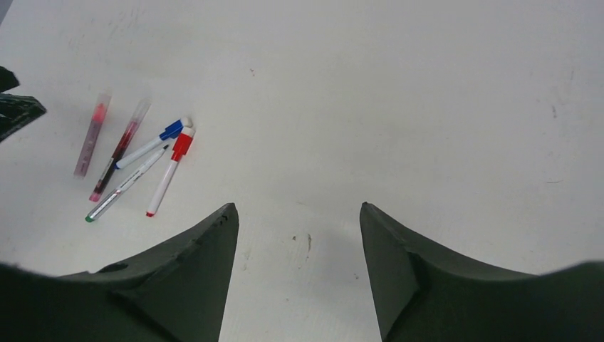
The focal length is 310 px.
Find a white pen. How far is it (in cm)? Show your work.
Pixel: (112, 197)
Opposite edges: (87, 221), (167, 145)
Apparent span = √((167 − 87)² + (221 − 145)²) = 110 px
True span ≈ 13.3 cm
Depth = focal length × true span / apparent span = 310 × 13.3 / 110 = 37.5 cm
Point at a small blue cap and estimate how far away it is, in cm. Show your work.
Pixel: (172, 130)
Opposite edges: (161, 139), (183, 124)
Apparent span = √((183 − 161)² + (139 − 124)²) = 27 px
True span ≈ 3.3 cm
Depth = focal length × true span / apparent span = 310 × 3.3 / 27 = 37.9 cm
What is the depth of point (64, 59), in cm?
45.9
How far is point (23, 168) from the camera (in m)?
0.42
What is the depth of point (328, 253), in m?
0.31
